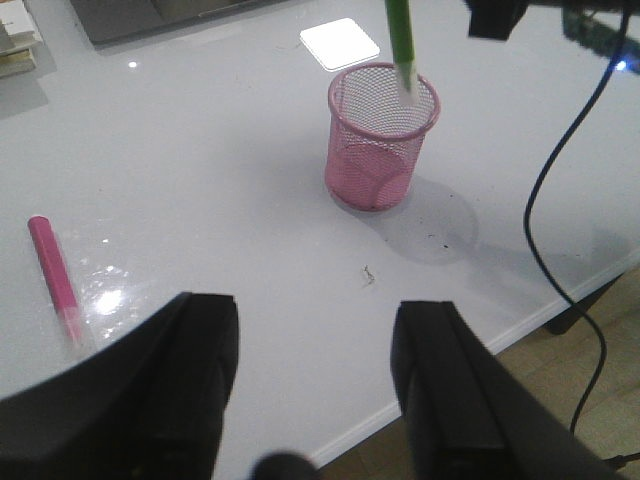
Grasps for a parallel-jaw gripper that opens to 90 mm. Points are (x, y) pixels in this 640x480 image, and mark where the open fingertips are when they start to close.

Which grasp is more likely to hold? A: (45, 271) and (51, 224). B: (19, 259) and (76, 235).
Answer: B

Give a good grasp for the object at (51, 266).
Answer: [[30, 277], [79, 258]]

